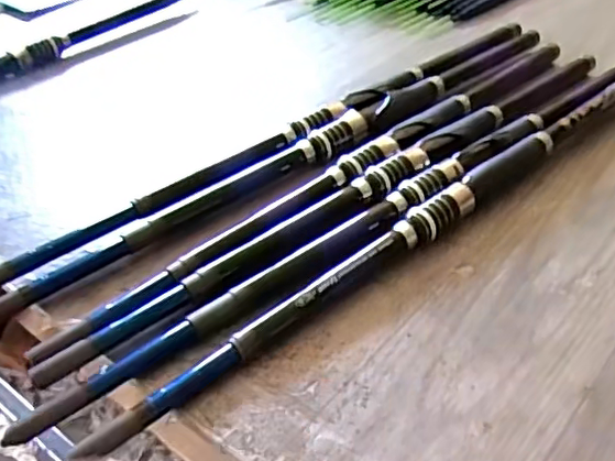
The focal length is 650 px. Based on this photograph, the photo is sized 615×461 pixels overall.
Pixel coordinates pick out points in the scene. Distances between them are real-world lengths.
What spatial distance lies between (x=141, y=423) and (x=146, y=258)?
164 mm

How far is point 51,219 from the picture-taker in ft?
1.873

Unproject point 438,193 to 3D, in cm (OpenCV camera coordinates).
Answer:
(10.6, -2.9, 52.8)

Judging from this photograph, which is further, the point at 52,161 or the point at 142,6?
the point at 142,6

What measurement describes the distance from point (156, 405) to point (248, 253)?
0.477 ft

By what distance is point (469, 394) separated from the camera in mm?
400

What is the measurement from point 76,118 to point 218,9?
314 mm

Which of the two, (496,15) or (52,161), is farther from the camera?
(496,15)

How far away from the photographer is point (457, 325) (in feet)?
1.461

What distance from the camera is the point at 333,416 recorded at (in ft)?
1.287

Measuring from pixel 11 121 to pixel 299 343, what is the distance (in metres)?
0.450

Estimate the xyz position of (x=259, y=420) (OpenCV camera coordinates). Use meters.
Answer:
(-0.030, 0.119, 0.391)

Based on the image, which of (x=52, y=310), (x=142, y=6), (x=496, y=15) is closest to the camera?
(x=52, y=310)

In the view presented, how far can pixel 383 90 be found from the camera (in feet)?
2.173

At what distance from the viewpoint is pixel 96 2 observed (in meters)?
0.952

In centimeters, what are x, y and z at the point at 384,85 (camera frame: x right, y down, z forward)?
(8.0, -14.7, 68.6)

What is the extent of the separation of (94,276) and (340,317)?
0.644 feet

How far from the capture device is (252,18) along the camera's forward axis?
0.915 metres

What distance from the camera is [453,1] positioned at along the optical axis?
2.849 feet

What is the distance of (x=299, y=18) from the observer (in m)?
0.902

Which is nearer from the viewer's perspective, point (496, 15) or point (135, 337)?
point (135, 337)

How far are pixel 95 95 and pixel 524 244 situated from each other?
518mm

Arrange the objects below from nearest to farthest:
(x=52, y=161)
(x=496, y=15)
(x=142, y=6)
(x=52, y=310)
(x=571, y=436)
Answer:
1. (x=571, y=436)
2. (x=52, y=310)
3. (x=52, y=161)
4. (x=496, y=15)
5. (x=142, y=6)
